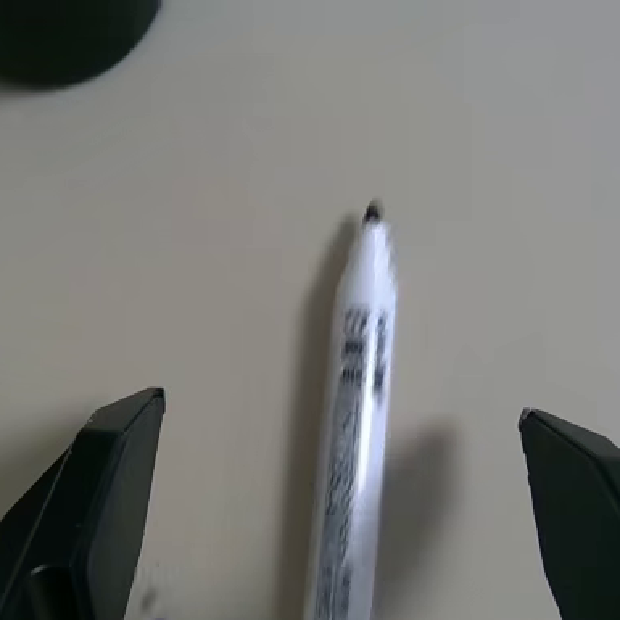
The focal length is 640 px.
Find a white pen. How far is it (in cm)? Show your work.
Position in the image: (353, 437)
Edge pixels: (320, 441), (385, 447)
Span in the image = sqrt((385 - 320)^2 + (447 - 441)^2) = 65 px
Actual span: about 1.4 cm
Distance = focal length * actual span / span in the image = 640 * 1.4 / 65 = 13.8 cm
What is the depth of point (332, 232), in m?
0.15
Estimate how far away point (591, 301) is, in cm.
14.2
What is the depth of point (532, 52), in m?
0.15
